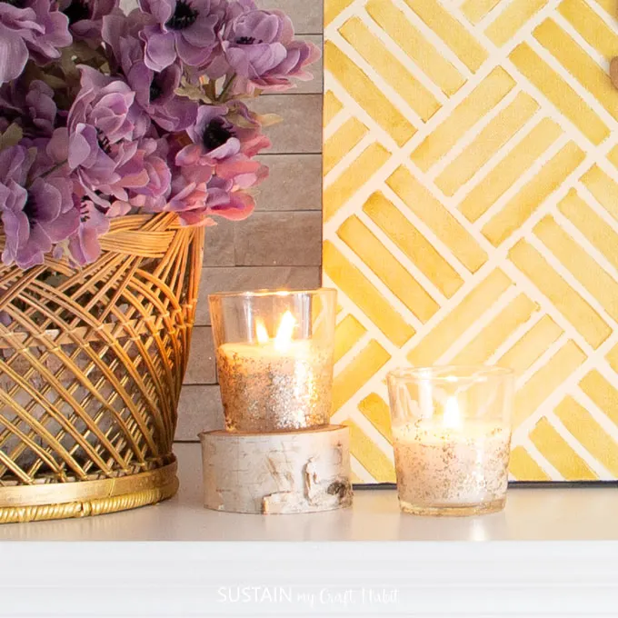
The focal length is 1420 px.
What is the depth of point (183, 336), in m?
0.715
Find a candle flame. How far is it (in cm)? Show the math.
Pixel: (284, 332)
Edge pixels: (280, 351), (289, 312)
Apparent size = sqrt((289 - 280)**2 + (351 - 312)**2) = 40 px
Physical size ~ 2.0 cm
Distance = focal length * physical size / apparent size = 1420 * 2.0 / 40 = 71.0 cm
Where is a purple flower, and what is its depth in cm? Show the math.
Pixel: (104, 135)
Edge pixels: (98, 72), (100, 201)
Apparent size = sqrt((100 - 98)**2 + (201 - 72)**2) = 129 px
Physical size ~ 5.6 cm
Distance = focal length * physical size / apparent size = 1420 * 5.6 / 129 = 61.6 cm
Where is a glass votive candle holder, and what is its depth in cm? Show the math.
Pixel: (451, 437)
Edge pixels: (451, 366), (453, 513)
Apparent size = sqrt((453 - 451)**2 + (513 - 366)**2) = 147 px
Physical size ~ 7.0 cm
Distance = focal length * physical size / apparent size = 1420 * 7.0 / 147 = 67.6 cm
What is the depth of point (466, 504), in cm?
66.8
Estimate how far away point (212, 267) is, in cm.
84.6
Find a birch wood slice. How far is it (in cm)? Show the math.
Pixel: (276, 471)
Edge pixels: (204, 473), (349, 469)
Apparent size = sqrt((349 - 204)**2 + (473 - 469)**2) = 145 px
Physical size ~ 7.0 cm
Distance = focal length * physical size / apparent size = 1420 * 7.0 / 145 = 68.6 cm
